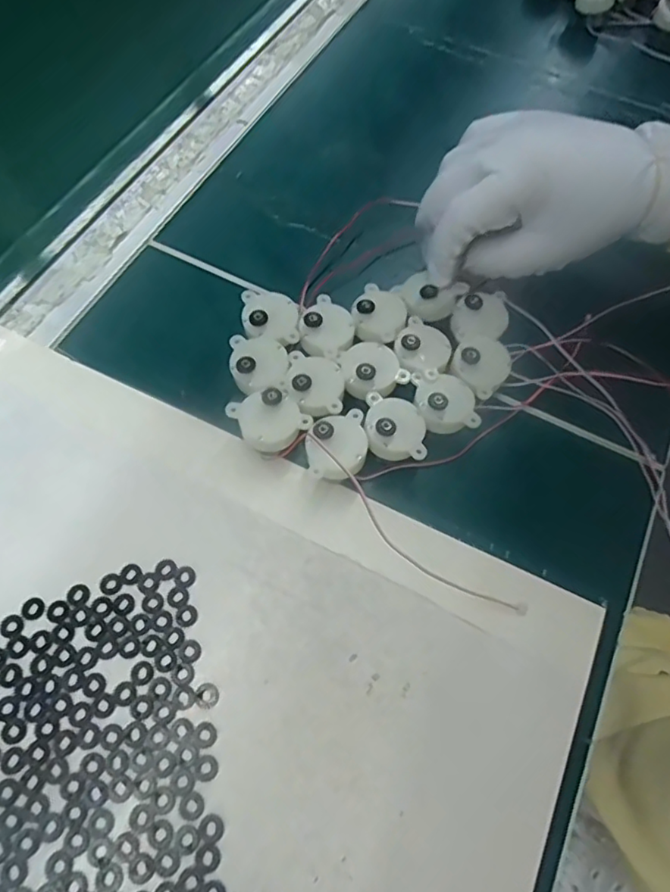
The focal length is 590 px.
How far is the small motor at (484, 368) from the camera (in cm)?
33.8
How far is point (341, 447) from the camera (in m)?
0.297
